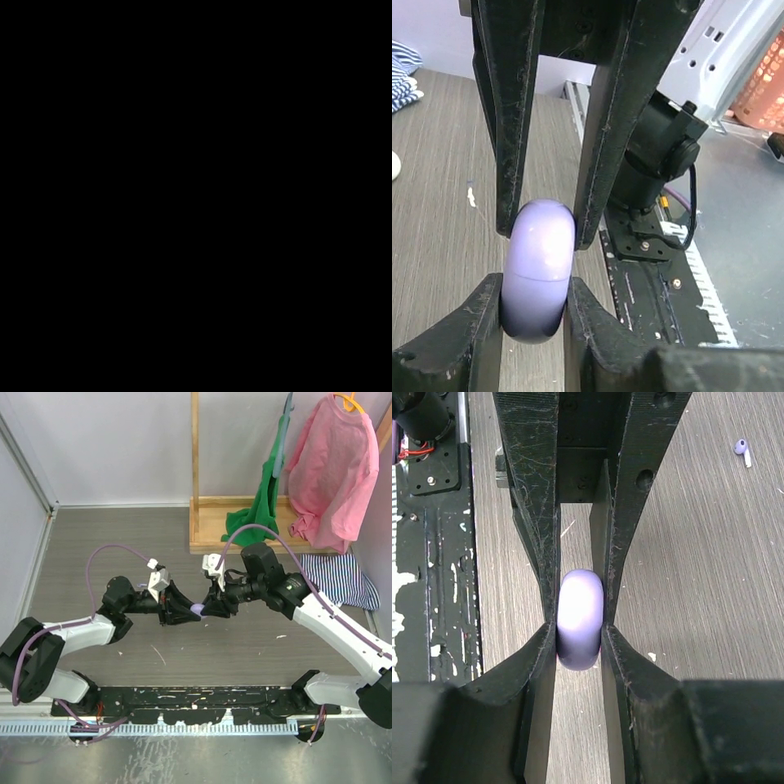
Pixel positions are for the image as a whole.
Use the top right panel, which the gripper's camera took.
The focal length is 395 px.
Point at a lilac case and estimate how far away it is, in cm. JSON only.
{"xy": [537, 269], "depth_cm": 11.1}
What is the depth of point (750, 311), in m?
0.438
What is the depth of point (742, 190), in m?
0.615
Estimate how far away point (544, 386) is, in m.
0.321
